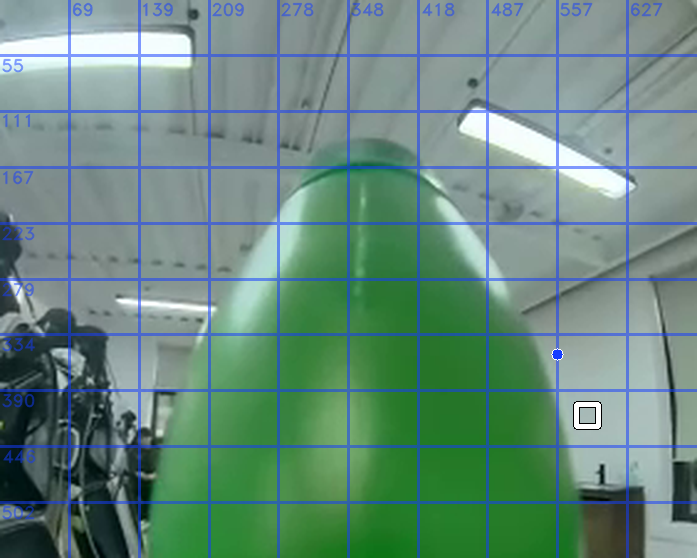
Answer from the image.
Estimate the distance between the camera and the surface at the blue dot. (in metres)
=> 3.74 m
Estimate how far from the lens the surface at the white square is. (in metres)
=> 3.15 m
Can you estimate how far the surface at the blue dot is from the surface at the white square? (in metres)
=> 0.79 m
